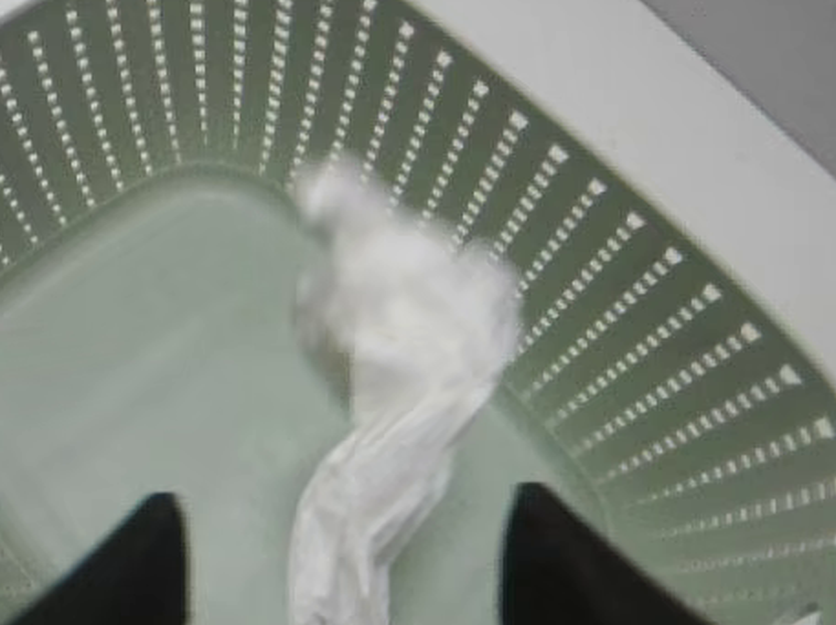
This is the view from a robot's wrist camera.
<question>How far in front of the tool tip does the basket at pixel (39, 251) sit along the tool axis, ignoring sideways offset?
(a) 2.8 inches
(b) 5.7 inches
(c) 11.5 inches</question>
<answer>b</answer>
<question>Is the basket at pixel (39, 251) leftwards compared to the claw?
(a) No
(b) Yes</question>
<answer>b</answer>
